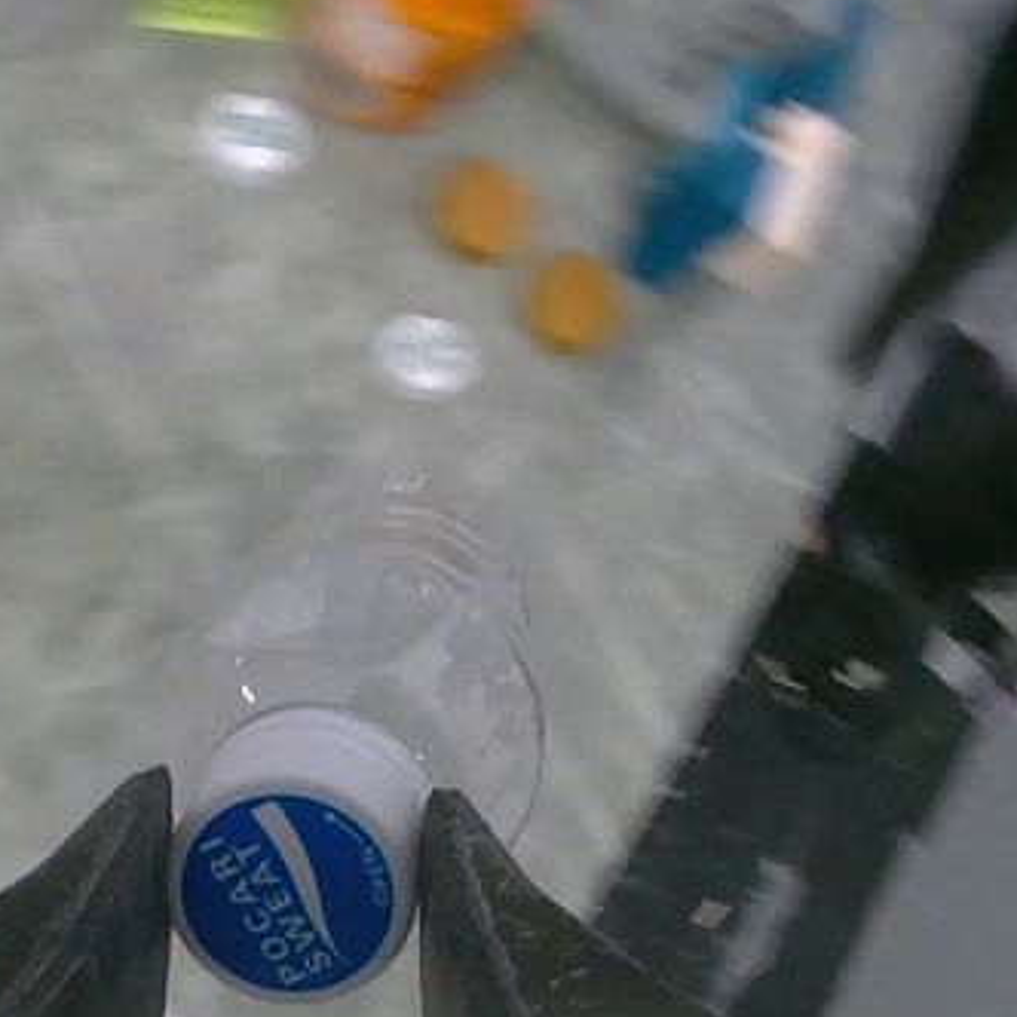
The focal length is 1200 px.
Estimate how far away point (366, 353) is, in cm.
44.4
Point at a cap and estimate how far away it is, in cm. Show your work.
Position in the image: (292, 862)
Edges: (276, 1000), (316, 706)
Span in pixels = √((316 − 276)² + (1000 − 706)²) = 297 px
Actual span ≈ 3.5 cm
Depth = focal length × actual span ÷ span in pixels = 1200 × 3.5 ÷ 297 = 14.1 cm
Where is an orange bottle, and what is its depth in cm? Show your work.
Position in the image: (415, 4)
Edges: (307, 27), (522, 27)
Span in pixels = 522 − 307 = 215 px
Actual span ≈ 7.5 cm
Depth = focal length × actual span ÷ span in pixels = 1200 × 7.5 ÷ 215 = 41.9 cm
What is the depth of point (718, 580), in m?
0.498
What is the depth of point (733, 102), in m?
0.481
